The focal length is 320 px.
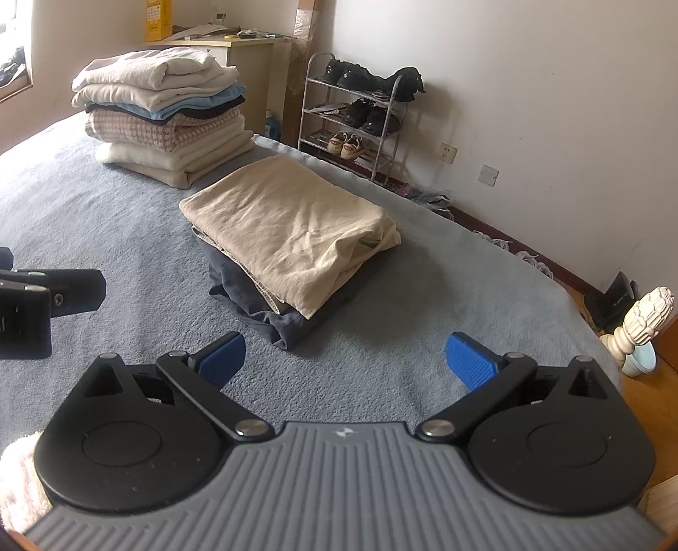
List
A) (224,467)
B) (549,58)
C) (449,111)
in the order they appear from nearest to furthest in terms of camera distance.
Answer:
(224,467) < (549,58) < (449,111)

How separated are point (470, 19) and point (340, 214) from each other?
3.969 ft

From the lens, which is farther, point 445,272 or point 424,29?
point 424,29

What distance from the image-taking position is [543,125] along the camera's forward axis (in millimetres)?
1039

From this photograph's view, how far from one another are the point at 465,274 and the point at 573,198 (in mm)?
1138

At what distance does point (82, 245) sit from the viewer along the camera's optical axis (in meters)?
0.347

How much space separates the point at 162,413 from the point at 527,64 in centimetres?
144.6

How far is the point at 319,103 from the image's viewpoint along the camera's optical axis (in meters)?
1.442

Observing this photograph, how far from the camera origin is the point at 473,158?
1277 mm

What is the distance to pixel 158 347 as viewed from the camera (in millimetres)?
277

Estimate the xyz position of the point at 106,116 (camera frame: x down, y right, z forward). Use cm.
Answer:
(-26.3, -42.4, 39.6)

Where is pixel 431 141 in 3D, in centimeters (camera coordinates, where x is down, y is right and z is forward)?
(-55.9, 39.3, 132.9)

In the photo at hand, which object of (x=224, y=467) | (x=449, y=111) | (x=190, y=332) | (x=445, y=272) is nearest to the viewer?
(x=224, y=467)

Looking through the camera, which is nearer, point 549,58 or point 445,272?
point 445,272

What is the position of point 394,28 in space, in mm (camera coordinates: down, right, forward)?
(-1053, 223, 1115)

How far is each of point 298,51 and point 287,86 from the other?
0.661 ft

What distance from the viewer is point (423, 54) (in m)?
1.128

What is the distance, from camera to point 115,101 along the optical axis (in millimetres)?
346

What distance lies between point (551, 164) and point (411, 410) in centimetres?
130.6

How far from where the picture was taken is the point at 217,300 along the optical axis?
33.3 cm

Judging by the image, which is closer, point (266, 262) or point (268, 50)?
point (266, 262)

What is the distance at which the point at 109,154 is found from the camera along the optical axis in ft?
1.530

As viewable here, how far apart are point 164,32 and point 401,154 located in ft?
5.080
